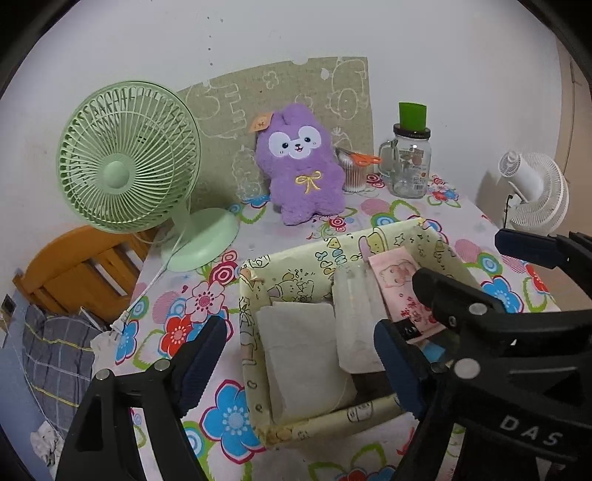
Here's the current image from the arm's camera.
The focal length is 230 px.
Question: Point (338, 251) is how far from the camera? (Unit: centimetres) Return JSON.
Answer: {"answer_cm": 21.8}

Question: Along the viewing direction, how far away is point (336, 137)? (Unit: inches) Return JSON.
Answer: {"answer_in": 17.3}

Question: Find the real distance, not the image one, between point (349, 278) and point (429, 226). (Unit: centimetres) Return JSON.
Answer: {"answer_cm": 10.3}

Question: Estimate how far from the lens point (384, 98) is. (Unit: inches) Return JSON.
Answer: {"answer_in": 15.1}

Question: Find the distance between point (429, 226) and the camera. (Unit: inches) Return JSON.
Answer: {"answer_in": 8.2}

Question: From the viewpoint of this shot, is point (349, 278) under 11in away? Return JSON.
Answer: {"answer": true}

